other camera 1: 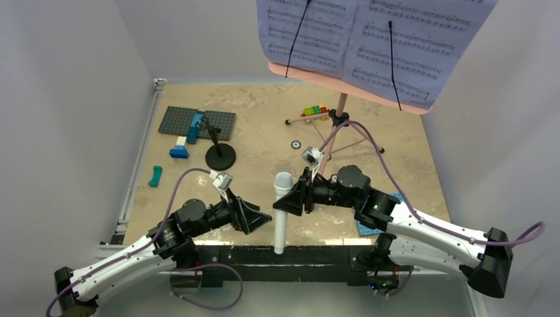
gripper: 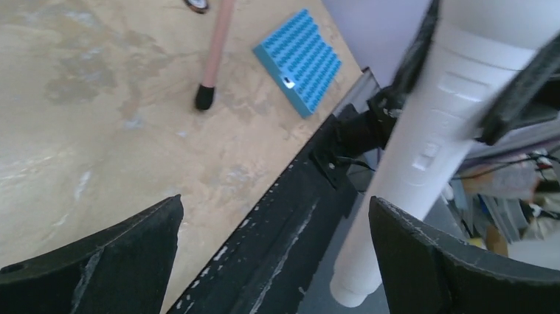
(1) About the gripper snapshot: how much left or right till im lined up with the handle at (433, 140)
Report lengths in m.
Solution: Right by 0.068 m
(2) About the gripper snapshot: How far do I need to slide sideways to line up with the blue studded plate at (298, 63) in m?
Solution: Right by 0.019 m
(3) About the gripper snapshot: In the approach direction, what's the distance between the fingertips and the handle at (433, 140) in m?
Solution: 0.012 m
